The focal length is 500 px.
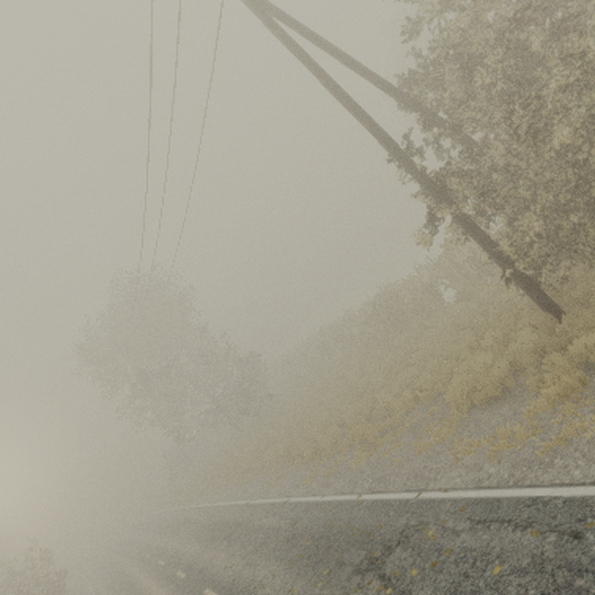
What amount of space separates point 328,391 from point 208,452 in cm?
2319

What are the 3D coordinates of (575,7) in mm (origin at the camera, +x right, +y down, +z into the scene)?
(4941, -5235, 10270)

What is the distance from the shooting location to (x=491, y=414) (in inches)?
429

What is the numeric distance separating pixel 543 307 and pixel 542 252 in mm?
1209

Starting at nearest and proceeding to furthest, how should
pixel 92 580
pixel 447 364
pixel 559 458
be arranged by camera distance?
pixel 559 458 < pixel 447 364 < pixel 92 580

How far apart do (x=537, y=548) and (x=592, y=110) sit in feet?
22.6

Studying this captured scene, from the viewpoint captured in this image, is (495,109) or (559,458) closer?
(559,458)

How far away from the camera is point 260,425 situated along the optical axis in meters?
33.3

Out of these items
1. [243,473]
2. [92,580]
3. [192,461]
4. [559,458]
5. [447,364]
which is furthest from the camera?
[192,461]

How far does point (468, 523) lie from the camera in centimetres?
809

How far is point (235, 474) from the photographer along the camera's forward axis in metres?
26.7

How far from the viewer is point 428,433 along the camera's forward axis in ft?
40.9

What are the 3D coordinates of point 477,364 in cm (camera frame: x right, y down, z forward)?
(427, 168, 1287)

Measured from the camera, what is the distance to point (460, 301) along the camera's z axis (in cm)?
1893

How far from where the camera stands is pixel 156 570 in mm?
21731

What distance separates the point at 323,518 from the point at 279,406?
2083cm

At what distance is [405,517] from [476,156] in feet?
24.7

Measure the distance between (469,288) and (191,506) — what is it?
20.5 meters

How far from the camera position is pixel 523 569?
6.48 metres

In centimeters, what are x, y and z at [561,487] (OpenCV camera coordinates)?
(358, 265, 737)

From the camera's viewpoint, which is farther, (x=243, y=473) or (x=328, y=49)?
(x=243, y=473)

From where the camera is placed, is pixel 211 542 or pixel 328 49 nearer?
pixel 328 49

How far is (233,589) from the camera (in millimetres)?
12870
